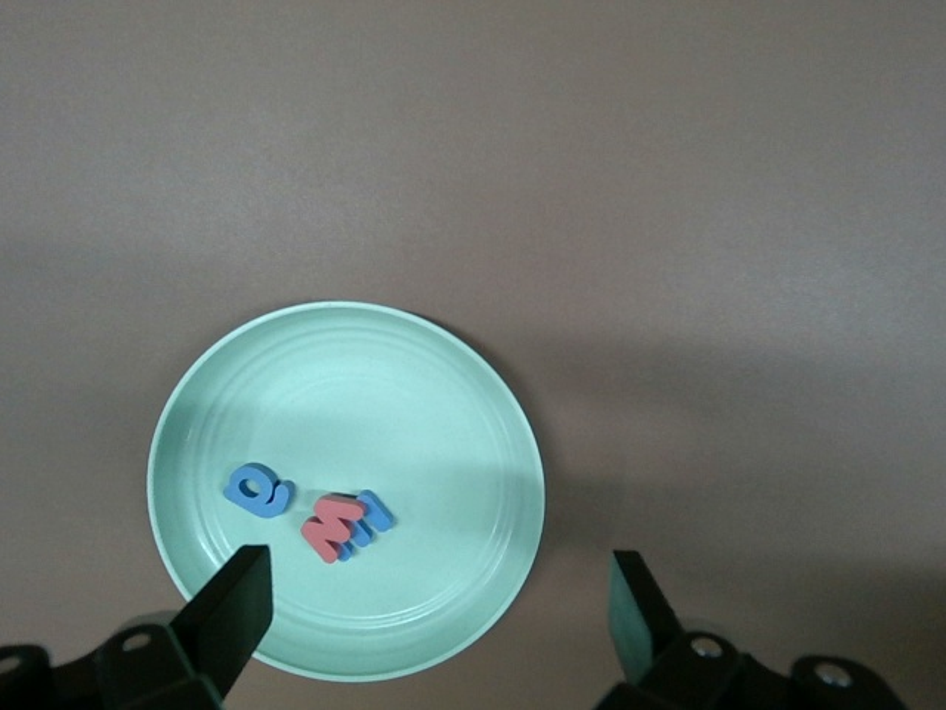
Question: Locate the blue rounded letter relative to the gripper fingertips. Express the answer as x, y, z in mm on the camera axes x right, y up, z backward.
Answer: (-108, -7, -144)

